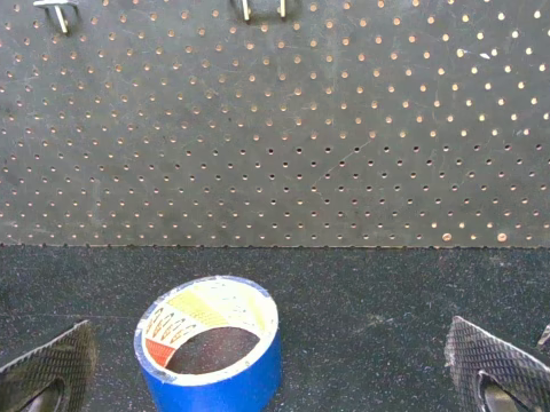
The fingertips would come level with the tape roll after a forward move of 0.146 m.
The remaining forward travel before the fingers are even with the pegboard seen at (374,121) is 0.244 m.
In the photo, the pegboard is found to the right of the gripper.
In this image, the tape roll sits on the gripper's left.
